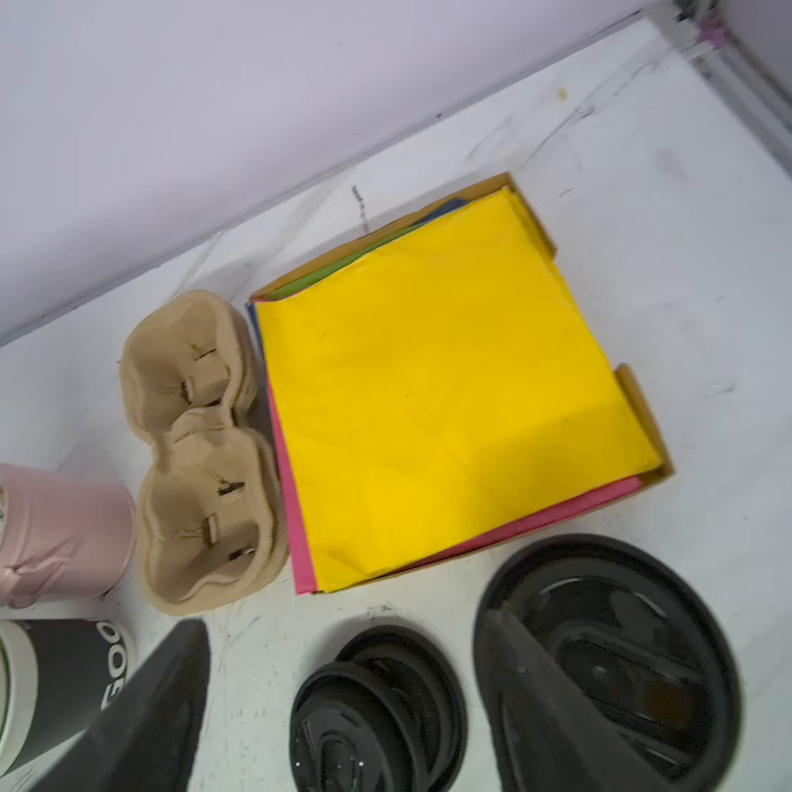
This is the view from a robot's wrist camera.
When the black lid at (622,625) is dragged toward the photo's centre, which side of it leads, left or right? Left.
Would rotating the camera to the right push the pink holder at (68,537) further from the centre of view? Yes.
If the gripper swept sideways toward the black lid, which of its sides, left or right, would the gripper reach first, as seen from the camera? Left.
